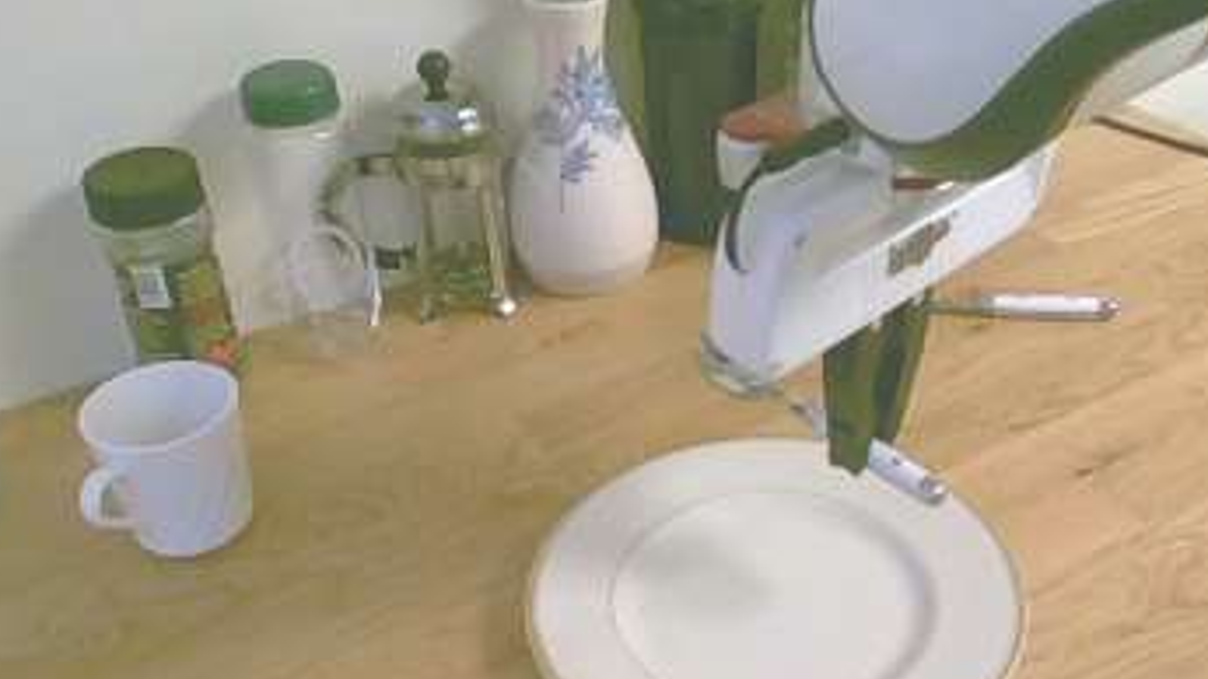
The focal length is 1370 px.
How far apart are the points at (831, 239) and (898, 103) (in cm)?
14.8
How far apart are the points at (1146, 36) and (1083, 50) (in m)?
0.017
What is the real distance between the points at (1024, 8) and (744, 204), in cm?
17.0
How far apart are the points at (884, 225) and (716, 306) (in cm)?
8.1
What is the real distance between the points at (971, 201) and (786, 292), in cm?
12.4
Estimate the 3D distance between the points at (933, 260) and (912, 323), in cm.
3.8
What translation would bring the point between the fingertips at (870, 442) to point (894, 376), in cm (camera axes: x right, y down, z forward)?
0.8, -3.2, -3.2
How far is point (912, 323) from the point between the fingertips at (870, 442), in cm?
7.4
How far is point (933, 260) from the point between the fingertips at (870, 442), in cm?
11.2
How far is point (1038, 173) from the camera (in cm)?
65.2
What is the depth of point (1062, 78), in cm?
38.7
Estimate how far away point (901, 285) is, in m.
0.611
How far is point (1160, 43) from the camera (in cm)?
42.8
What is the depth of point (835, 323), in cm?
58.6
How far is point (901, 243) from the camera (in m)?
0.596
